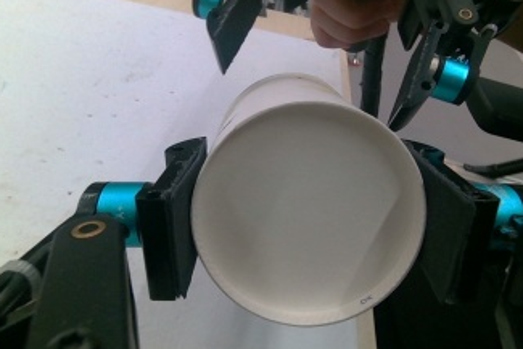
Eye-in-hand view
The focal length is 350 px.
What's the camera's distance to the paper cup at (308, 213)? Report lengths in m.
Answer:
About 0.082 m
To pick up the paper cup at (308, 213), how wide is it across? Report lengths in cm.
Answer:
About 5.4 cm
